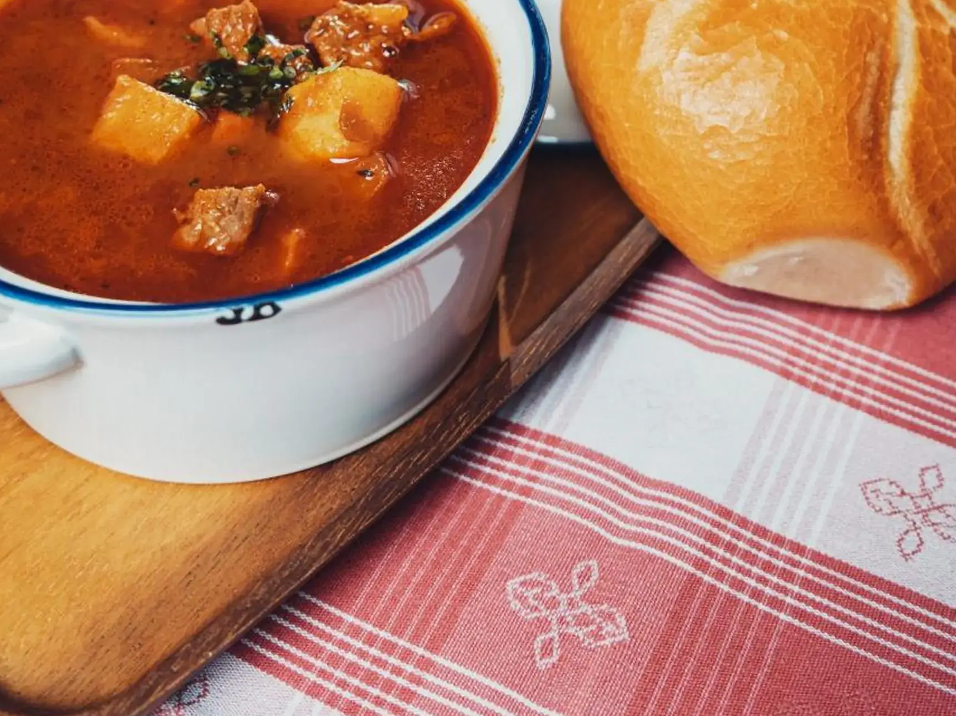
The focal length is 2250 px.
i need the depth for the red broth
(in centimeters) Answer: 44.3
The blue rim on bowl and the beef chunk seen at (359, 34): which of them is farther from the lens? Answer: beef chunk
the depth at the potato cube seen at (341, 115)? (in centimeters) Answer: 45.4
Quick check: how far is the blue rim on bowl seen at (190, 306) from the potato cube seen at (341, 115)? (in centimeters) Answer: 7.9
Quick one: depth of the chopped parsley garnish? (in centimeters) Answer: 46.5
